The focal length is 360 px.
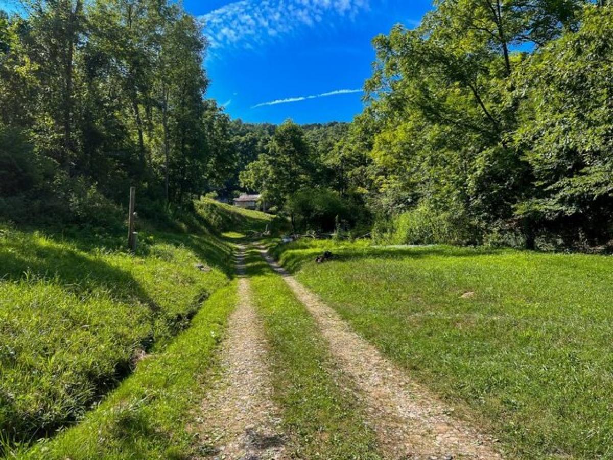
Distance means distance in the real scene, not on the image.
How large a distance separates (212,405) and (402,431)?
8.98ft

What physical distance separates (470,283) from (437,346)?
5910 mm

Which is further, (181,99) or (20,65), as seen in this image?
(181,99)

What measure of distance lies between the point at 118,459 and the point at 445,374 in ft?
16.1

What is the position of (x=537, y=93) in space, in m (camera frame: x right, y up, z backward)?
(8.19, 4.84, -12.91)

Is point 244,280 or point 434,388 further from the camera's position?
point 244,280

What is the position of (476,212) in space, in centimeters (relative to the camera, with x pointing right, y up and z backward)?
(1120, 113, -2403)

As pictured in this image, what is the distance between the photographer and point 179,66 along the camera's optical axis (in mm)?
35344

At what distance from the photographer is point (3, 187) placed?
50.8 feet

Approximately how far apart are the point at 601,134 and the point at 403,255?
9.50 metres

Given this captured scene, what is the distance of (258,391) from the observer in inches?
227

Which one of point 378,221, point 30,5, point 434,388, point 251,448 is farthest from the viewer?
point 378,221

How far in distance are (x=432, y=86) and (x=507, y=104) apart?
21.1 ft

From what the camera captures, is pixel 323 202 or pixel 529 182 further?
pixel 323 202

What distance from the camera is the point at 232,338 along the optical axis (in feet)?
28.2

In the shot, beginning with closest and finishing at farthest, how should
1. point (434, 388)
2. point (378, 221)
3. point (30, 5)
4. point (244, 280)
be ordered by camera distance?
point (434, 388), point (244, 280), point (30, 5), point (378, 221)

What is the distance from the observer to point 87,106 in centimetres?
2500

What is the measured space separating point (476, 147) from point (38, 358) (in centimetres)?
2185

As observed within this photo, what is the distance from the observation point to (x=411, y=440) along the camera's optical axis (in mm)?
4434

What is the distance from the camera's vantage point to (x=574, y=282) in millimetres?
11578

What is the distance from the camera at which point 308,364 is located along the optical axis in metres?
6.75

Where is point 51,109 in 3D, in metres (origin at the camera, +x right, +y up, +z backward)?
(-15.99, 7.59, -22.89)

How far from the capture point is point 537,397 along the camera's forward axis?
509cm
